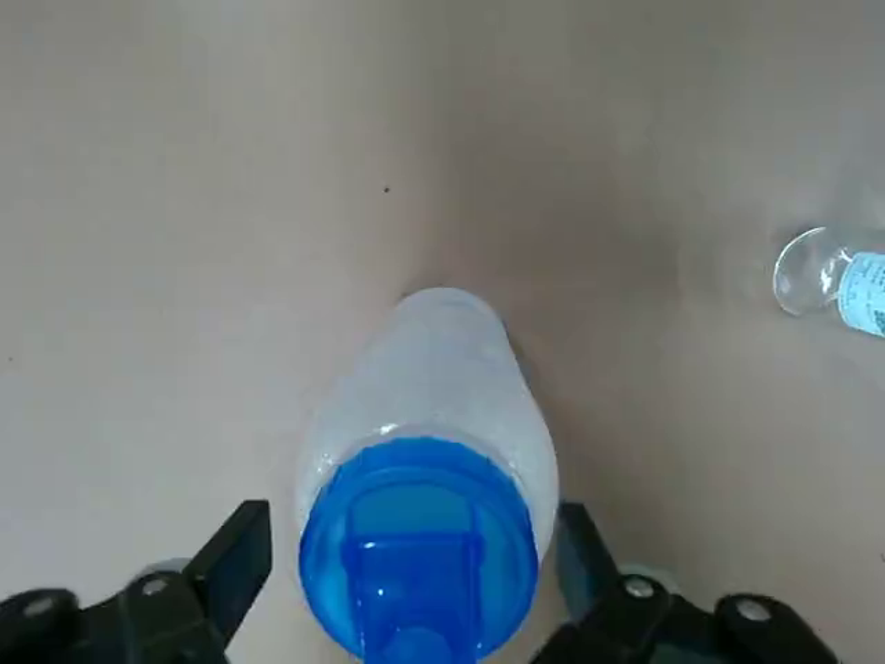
Q: Tell me the sideways offset of the bottle at (432, 394) relative to the end effector.
A: 4 millimeters right
Q: From the tips of the fingers, how far is it to the blue cap at (415, 545)?
a. 34 millimeters b. 21 millimeters c. 13 millimeters d. 54 millimeters
A: a. 34 millimeters
Q: Looking at this wrist-camera photo, should the end effector go up or down to be pointed right at the bottle at (432, 394)?
a. up b. down
A: a. up
Q: how far do I still have to push forward to be even with the bottle at (432, 394)
A: 10 millimeters
